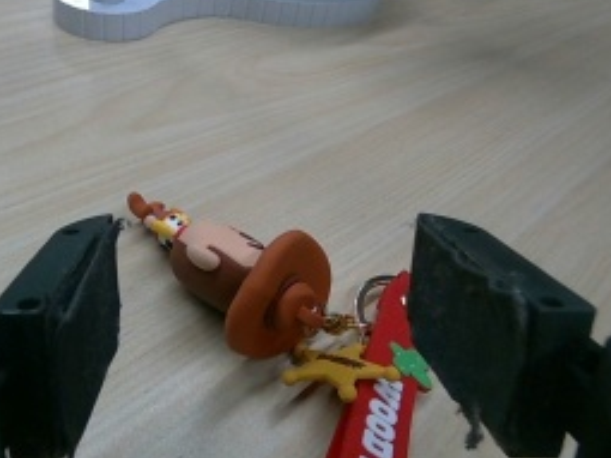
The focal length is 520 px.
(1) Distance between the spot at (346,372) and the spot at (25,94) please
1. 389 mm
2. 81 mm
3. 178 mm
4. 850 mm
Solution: 3.
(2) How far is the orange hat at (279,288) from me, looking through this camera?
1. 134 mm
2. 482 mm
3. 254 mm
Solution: 1.
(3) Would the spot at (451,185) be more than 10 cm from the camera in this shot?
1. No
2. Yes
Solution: 2.
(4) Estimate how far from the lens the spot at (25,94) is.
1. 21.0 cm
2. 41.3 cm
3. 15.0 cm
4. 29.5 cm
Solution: 1.
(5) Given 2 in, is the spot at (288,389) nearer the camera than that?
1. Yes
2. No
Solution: 2.
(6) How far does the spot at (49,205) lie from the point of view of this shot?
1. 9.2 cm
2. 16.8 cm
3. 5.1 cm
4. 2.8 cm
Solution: 2.
